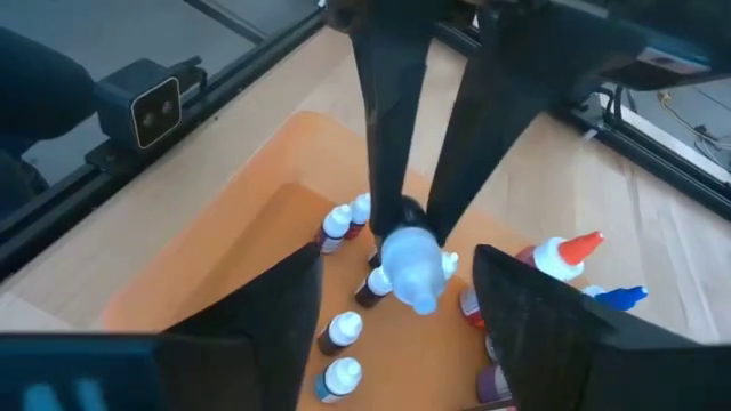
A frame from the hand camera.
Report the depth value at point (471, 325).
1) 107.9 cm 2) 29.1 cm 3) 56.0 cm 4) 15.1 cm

2

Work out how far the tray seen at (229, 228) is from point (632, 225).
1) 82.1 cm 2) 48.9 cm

2

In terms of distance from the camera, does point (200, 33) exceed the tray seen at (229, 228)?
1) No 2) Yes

2

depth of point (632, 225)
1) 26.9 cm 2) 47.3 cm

2

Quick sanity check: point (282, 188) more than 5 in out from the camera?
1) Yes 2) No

1

